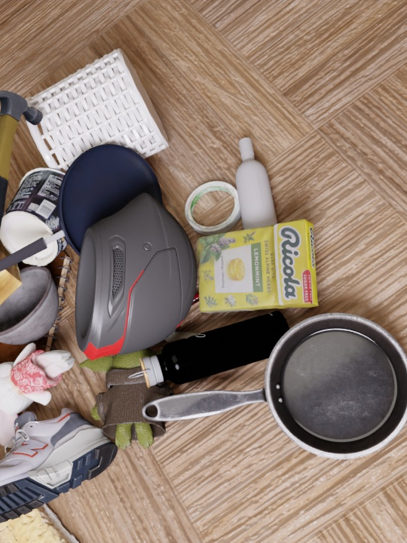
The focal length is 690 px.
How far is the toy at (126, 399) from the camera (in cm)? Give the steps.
Edge pixels: (125, 354), (145, 448)
True size across the line of sight ≈ 14.3 cm
Size in the image = √((145 − 125)² + (448 − 354)²) = 96 px
Distance = focal length × true size / size in the image = 690 × 14.3 / 96 = 102.8 cm
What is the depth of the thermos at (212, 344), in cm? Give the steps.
Edge pixels: (134, 375), (288, 330)
True size across the line of sight ≈ 22.5 cm
Size in the image = √((288 − 134)² + (375 − 330)²) = 160 px
Distance = focal length × true size / size in the image = 690 × 22.5 / 160 = 97.0 cm
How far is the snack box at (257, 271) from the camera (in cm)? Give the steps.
Edge pixels: (198, 268), (316, 268)
True size across the line of sight ≈ 17.1 cm
Size in the image = 316 − 198 = 118 px
Distance = focal length × true size / size in the image = 690 × 17.1 / 118 = 100.0 cm
